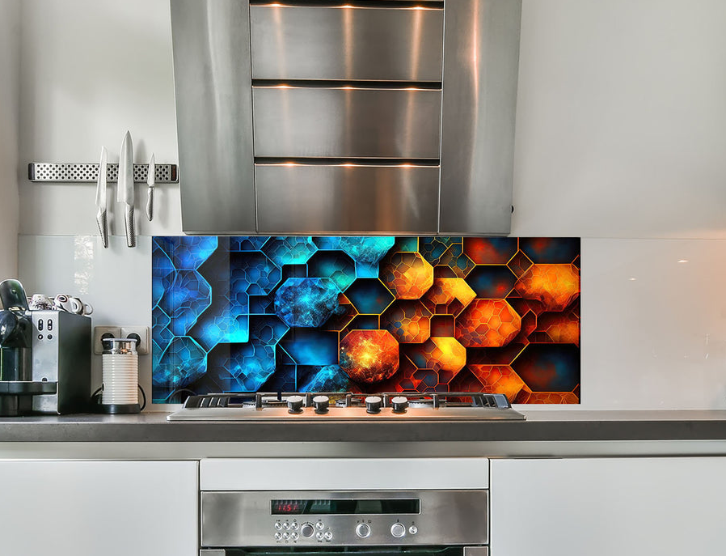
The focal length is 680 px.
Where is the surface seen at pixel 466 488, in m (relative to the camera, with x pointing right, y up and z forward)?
(0.23, -0.47, 1.50)

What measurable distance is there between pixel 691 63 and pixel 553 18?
458mm

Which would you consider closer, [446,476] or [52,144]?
[446,476]

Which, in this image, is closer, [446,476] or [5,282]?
[446,476]

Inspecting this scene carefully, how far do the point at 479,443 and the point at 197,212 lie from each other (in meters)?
1.02

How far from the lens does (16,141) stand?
2043 millimetres

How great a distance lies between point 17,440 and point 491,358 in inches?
51.7

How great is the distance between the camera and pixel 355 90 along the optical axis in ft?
6.24

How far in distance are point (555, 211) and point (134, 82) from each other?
1364 millimetres

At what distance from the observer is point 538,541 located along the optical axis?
1.50 metres

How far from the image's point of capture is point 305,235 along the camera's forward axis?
2.04m

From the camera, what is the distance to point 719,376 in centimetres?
210

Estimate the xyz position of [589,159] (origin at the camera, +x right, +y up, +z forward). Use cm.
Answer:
(71, 37, 212)

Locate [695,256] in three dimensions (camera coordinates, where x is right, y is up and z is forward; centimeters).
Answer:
(104, 7, 213)

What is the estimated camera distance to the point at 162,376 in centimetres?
204

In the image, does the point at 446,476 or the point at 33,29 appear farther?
the point at 33,29

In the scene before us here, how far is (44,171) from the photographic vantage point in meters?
2.03

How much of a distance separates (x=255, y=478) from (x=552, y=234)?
1191 millimetres

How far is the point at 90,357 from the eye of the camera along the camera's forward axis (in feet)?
6.58

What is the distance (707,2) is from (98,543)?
7.58 ft

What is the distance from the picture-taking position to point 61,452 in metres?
1.48
